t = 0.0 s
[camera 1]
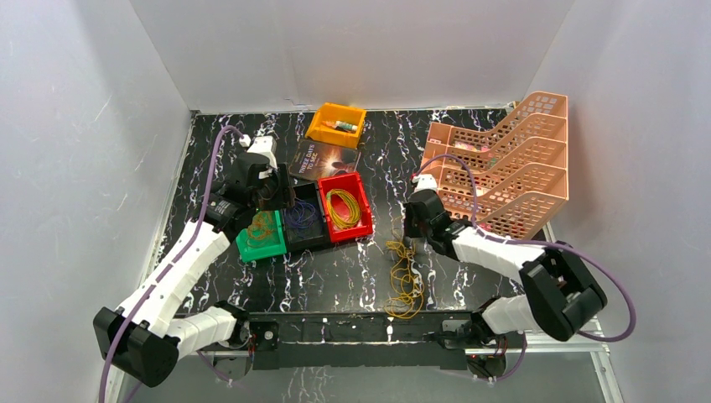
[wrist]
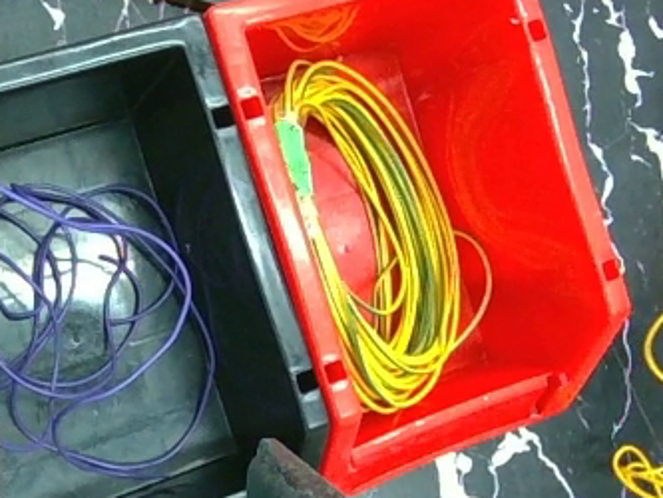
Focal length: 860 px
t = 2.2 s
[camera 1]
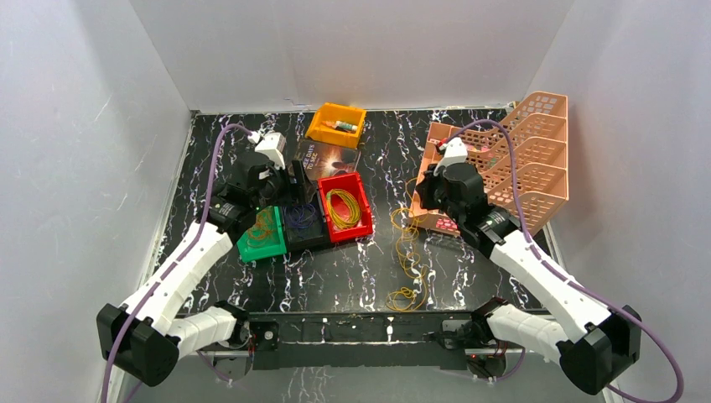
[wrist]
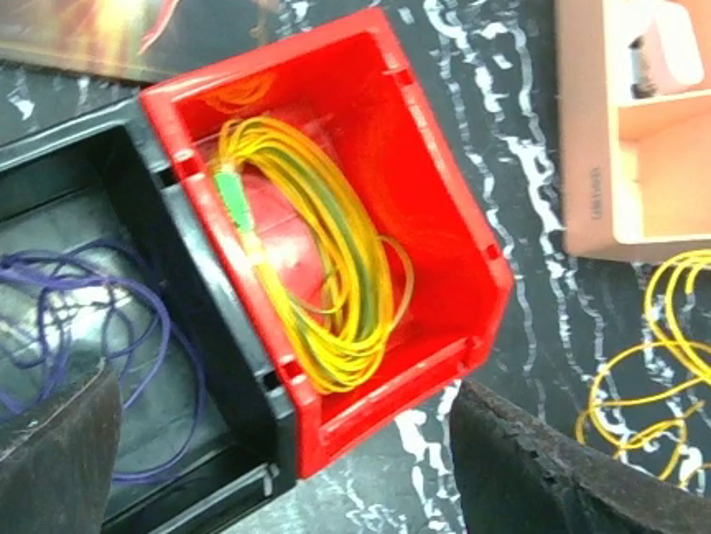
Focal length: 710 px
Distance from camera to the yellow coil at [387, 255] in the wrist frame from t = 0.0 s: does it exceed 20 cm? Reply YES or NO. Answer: YES
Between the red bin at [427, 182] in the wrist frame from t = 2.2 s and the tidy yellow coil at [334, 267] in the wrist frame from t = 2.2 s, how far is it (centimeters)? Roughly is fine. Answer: 7
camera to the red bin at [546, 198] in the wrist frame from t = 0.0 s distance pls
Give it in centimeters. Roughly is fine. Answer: 34
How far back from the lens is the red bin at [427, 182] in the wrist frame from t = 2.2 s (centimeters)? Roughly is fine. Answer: 34
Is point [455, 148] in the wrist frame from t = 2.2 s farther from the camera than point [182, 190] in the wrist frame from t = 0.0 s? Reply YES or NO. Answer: YES
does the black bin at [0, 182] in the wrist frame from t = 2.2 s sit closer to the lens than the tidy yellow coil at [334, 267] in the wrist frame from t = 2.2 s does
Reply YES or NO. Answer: YES
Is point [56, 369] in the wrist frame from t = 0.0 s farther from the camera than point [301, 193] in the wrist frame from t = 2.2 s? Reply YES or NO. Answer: NO
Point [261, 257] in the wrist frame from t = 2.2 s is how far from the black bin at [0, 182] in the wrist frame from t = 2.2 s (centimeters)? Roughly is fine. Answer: 10
